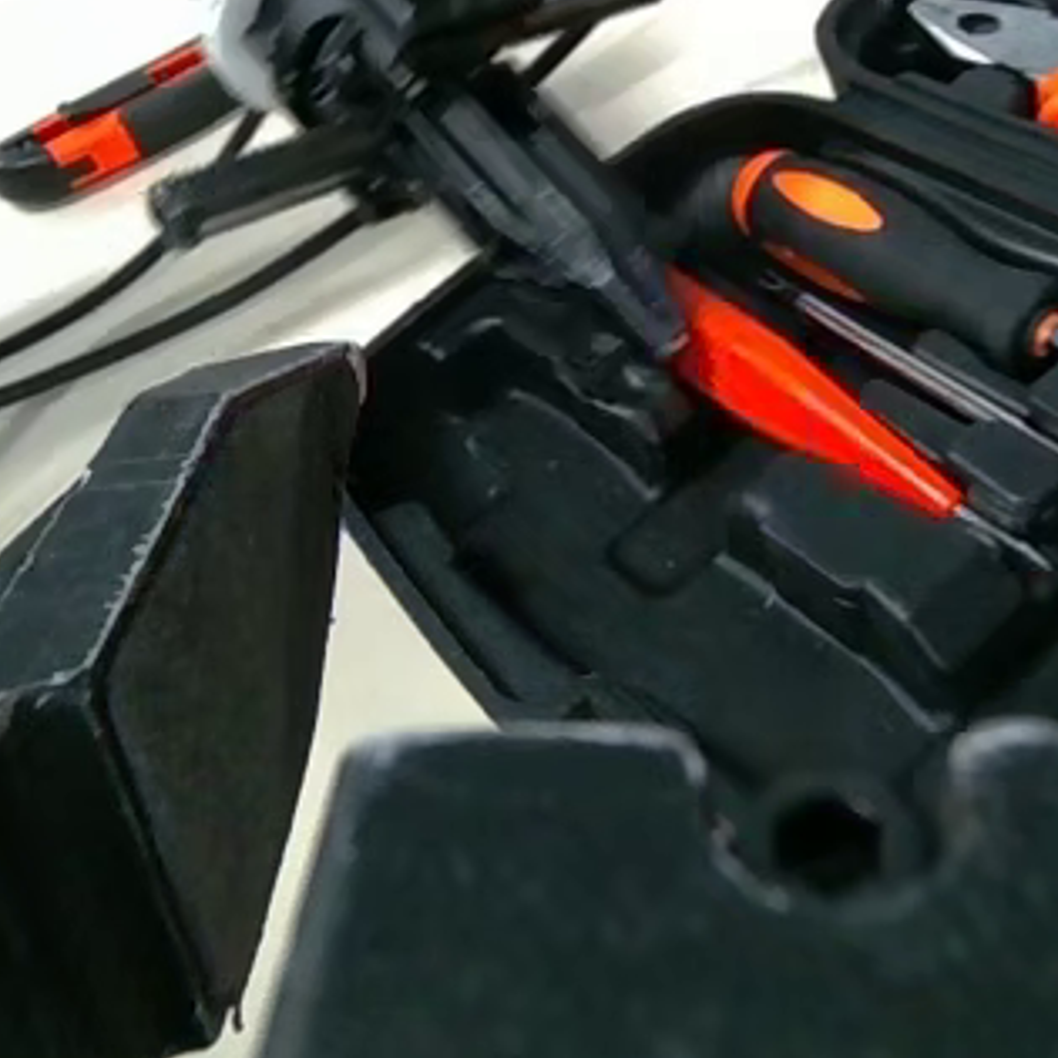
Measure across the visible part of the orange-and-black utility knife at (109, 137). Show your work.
Physical size: about 2.7 cm
Opposite edges: (89, 96), (126, 171)
Apparent size = sqrt((126 - 89)^2 + (171 - 96)^2) = 84 px
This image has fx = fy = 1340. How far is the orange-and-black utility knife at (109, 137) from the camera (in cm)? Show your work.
Depth = focal length * physical size / apparent size = 1340 * 2.7 / 84 = 43.1 cm
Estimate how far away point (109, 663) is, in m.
0.060
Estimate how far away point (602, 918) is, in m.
0.045
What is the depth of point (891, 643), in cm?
21.0
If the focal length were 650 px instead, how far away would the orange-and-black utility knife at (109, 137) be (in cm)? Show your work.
Depth = focal length * physical size / apparent size = 650 * 2.7 / 84 = 20.9 cm
